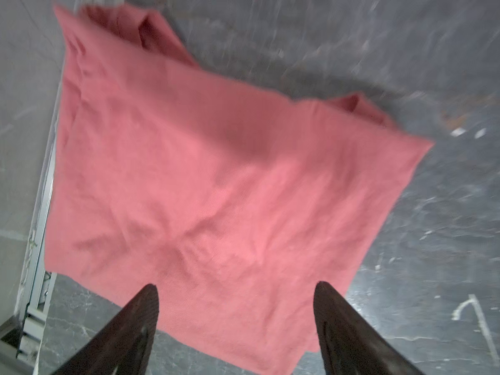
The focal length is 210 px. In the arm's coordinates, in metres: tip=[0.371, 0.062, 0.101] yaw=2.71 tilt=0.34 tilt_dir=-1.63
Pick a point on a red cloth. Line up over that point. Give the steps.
Red cloth: at (227, 192)
Going straight down, the gripper lands at: (245, 235)
Error right in the picture ~ -0.013 m
Error up in the picture ~ 0.033 m
Picture right, in the arm's axes = (cos(yaw), sin(yaw)) = (cos(2.71), sin(2.71)) = (-0.908, 0.418)
Picture up, in the arm's axes = (-sin(yaw), cos(yaw)) = (-0.418, -0.908)
Move = error right * picture right + error up * picture up = -0.013 * (-0.908, 0.418) + 0.033 * (-0.418, -0.908) = (-0.002, -0.035) m
New position = tip + move = (0.371, 0.062) + (-0.002, -0.035) = (0.369, 0.027) m
Length of the move = sqrt((-0.002)**2 + (-0.035)**2) = 0.035 m
Lined up before moving (within 0.02 m)? 0.035 >= 0.02, so no
